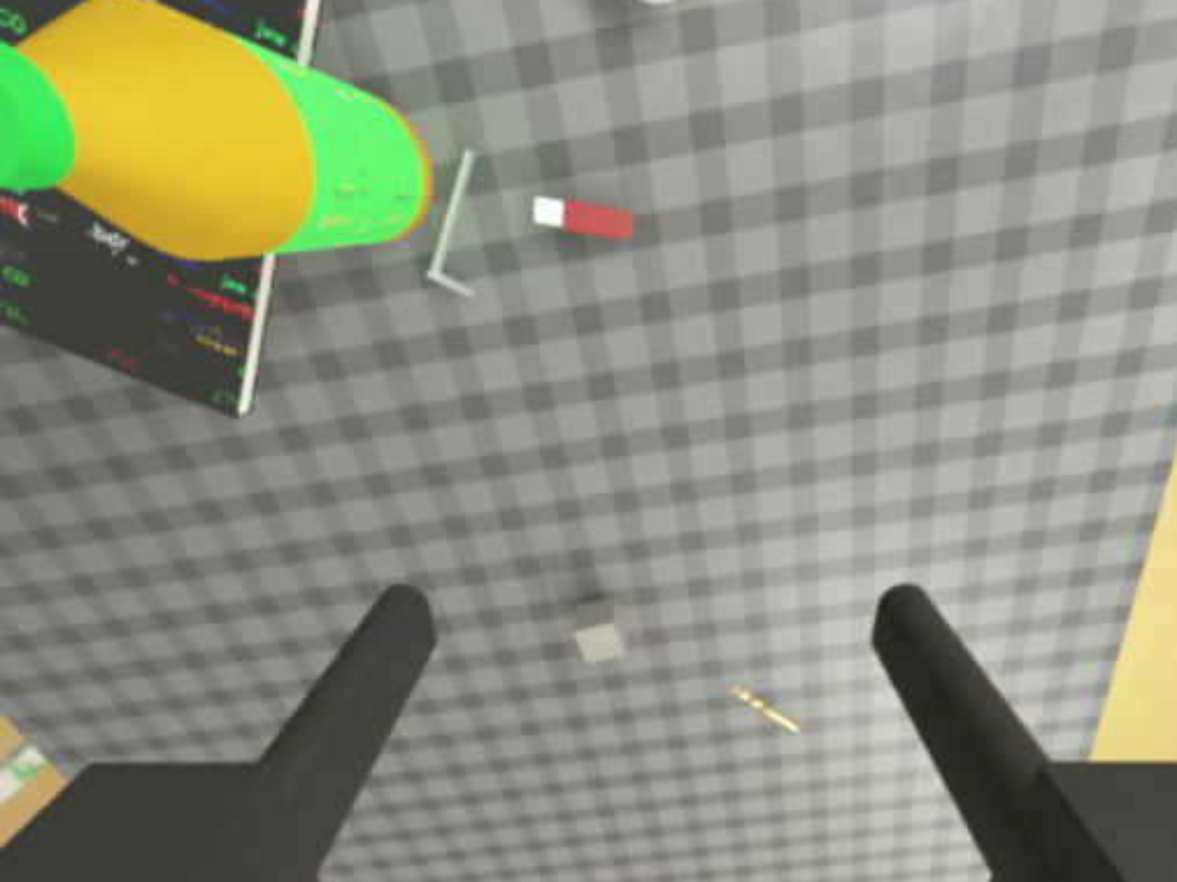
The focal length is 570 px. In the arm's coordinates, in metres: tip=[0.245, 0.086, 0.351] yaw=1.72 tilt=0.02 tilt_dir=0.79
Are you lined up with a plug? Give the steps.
Plug: pixel (585, 217)
Where the gripper would land: (646, 328)
Gap right in the image ≈ -0.034 m
Gap up in the image ≈ 0.060 m
Image right, in the arm's axes = (cos(yaw), sin(yaw)) = (cos(1.72), sin(1.72)) = (-0.149, 0.989)
Image up, in the arm's axes = (-sin(yaw), cos(yaw)) = (-0.989, -0.149)
Move = gap right * image right + gap up * image up = -0.034 * (-0.149, 0.989) + 0.060 * (-0.989, -0.149) = (-0.054, -0.043) m
Goal = tip + move = (0.245, 0.086) + (-0.054, -0.043) = (0.191, 0.043) m
Distance to move = sqrt((-0.054)^2 + (-0.043)^2) = 0.069 m
Lined up (within 0.02 m)? 0.069 >= 0.02, so no
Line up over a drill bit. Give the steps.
Drill bit: pixel (766, 708)
Where the gripper would land: (646, 328)
Gap right in the image ≈ 0.101 m
Gap up in the image ≈ -0.319 m
Image right, in the arm's axes = (cos(yaw), sin(yaw)) = (cos(1.72), sin(1.72)) = (-0.149, 0.989)
Image up, in the arm's axes = (-sin(yaw), cos(yaw)) = (-0.989, -0.149)
Move = gap right * image right + gap up * image up = 0.101 * (-0.149, 0.989) + (-0.319) * (-0.989, -0.149) = (0.300, 0.147) m
Goal = tip + move = (0.245, 0.086) + (0.300, 0.147) = (0.545, 0.233) m
Distance to move = sqrt(0.300^2 + 0.147^2) = 0.334 m
Lined up before moving (within 0.02 m)? 0.334 >= 0.02, so no
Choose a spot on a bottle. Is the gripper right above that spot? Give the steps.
Bottle: pixel (203, 136)
Where the gripper would land: (646, 328)
Gap right in the image ≈ -0.126 m
Gap up in the image ≈ 0.082 m
Image right, in the arm's axes = (cos(yaw), sin(yaw)) = (cos(1.72), sin(1.72)) = (-0.149, 0.989)
Image up, in the arm's axes = (-sin(yaw), cos(yaw)) = (-0.989, -0.149)
Move = gap right * image right + gap up * image up = -0.126 * (-0.149, 0.989) + 0.082 * (-0.989, -0.149) = (-0.062, -0.137) m
Goal = tip + move = (0.245, 0.086) + (-0.062, -0.137) = (0.183, -0.051) m
Distance to move = sqrt((-0.062)^2 + (-0.137)^2) = 0.150 m
Lined up (within 0.02 m)? 0.150 >= 0.02, so no
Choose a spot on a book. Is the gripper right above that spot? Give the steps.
Book: pixel (59, 240)
Where the gripper would land: (646, 328)
Gap right in the image ≈ -0.318 m
Gap up in the image ≈ 0.050 m
Image right, in the arm's axes = (cos(yaw), sin(yaw)) = (cos(1.72), sin(1.72)) = (-0.149, 0.989)
Image up, in the arm's axes = (-sin(yaw), cos(yaw)) = (-0.989, -0.149)
Move = gap right * image right + gap up * image up = -0.318 * (-0.149, 0.989) + 0.050 * (-0.989, -0.149) = (-0.002, -0.322) m
Goal = tip + move = (0.245, 0.086) + (-0.002, -0.322) = (0.243, -0.236) m
Distance to move = sqrt((-0.002)^2 + (-0.322)^2) = 0.322 m
Lined up (within 0.02 m)? 0.322 >= 0.02, so no
